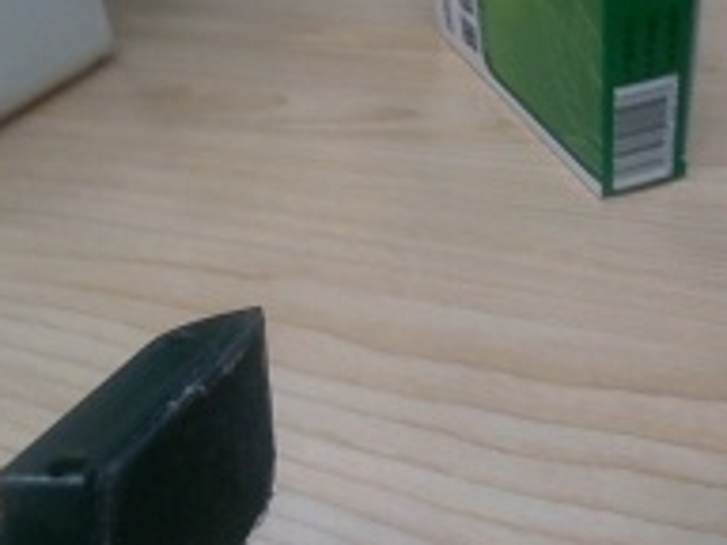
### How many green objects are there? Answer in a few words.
Just one

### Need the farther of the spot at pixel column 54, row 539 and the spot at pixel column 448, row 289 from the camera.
Probably the spot at pixel column 448, row 289.

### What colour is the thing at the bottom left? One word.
Black

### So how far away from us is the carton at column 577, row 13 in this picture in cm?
It's 21.2 centimetres away.

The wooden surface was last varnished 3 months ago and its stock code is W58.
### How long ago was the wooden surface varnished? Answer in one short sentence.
It was varnished 3 months ago.

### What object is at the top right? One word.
Box

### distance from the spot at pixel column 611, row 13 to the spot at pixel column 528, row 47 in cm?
Estimated: 5.3 centimetres.

